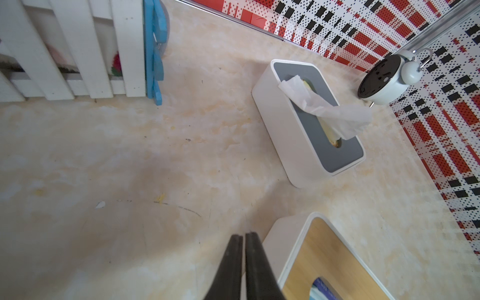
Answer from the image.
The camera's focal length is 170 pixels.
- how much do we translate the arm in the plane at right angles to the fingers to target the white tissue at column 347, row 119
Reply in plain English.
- 4.9 inches right and 1.0 inches up to line up with the white tissue.
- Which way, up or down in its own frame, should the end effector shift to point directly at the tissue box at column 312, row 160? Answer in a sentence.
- For pointing at the tissue box at column 312, row 160, the required vertical shift in the end effector's frame is down.
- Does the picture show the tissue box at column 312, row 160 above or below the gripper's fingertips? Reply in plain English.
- In the picture, the tissue box at column 312, row 160 is above the gripper's fingertips.
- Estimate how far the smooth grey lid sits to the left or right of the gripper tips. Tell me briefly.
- Looks like 5.0 inches right.
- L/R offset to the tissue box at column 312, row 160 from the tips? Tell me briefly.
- 3.5 inches right, roughly.
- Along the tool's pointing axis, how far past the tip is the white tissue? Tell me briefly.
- Looks like 5.2 inches.
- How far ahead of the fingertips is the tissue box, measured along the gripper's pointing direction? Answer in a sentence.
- I'd say 4.9 inches.
